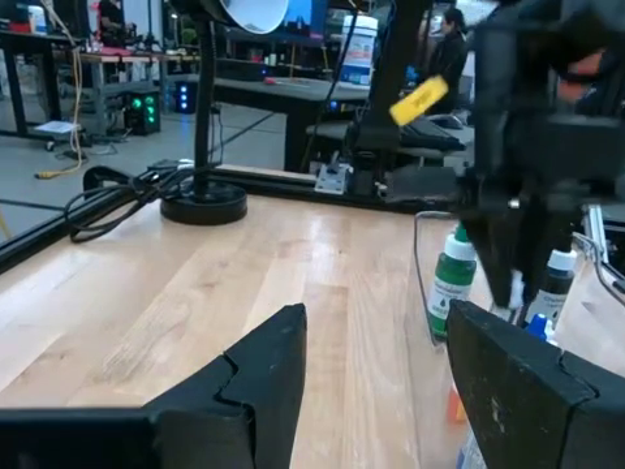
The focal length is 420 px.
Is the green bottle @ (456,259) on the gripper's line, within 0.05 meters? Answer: no
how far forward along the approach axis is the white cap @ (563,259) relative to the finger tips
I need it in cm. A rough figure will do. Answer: The forward offset of the white cap @ (563,259) from the gripper's fingertips along the gripper's axis is 18 centimeters.
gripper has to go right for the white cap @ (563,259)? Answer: yes
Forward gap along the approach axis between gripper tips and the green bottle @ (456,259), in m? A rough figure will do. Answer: Along where the gripper points, the separation between its tips and the green bottle @ (456,259) is 0.20 meters.
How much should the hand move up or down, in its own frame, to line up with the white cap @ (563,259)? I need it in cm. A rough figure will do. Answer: The gripper's vertical error to the white cap @ (563,259), expressed in its own frame, is 6 centimeters down.
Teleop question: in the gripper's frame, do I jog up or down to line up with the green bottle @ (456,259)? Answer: For pointing at the green bottle @ (456,259), the required vertical shift in the gripper's frame is down.
